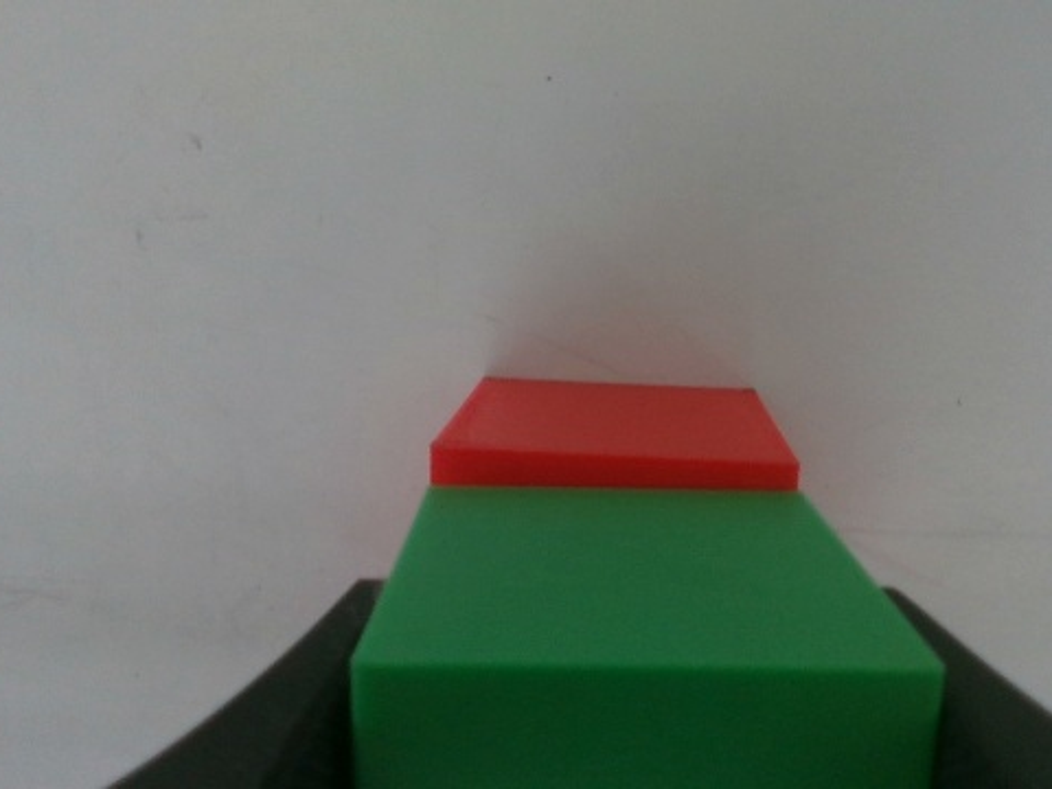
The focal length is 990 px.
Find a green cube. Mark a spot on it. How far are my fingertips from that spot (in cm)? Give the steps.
Where the fingertips would meet: pixel (619, 658), depth: about 11.9 cm
Green cube: pixel (632, 638), depth: about 9.6 cm
Forward = object depth - fingertip depth = 9.6 - 11.9 = -2.3 cm
Right of the fingertips: about 0.0 cm
Down from the fingertips: about -0.8 cm
Total distance = sqrt(forward^2 + right^2 + down^2) = sqrt((-2.3)^2 + 0.0^2 + (-0.8)^2) = 2.4 cm
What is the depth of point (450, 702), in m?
0.089
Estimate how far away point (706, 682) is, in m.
0.091
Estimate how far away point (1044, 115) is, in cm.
16.6
